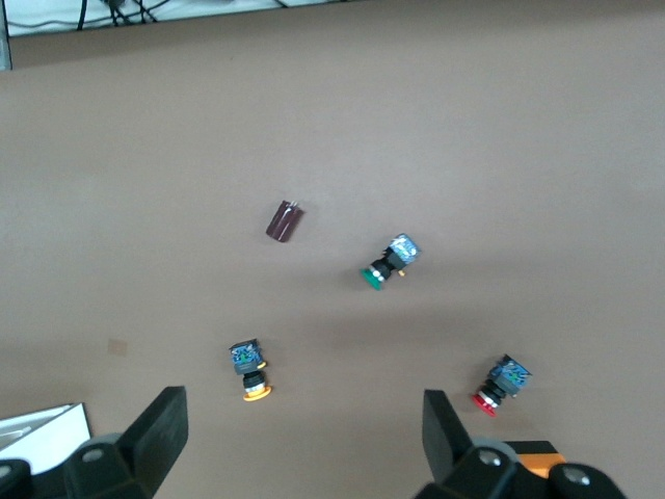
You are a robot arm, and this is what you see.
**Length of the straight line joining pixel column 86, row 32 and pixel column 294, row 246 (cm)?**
42.0 centimeters

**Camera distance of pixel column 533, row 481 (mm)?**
102 millimeters

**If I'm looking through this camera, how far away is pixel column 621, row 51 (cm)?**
50.1 centimeters

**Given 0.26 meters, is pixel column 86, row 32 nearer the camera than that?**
no

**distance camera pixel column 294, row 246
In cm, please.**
55.9 centimeters

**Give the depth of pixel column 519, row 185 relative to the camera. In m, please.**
0.525 meters

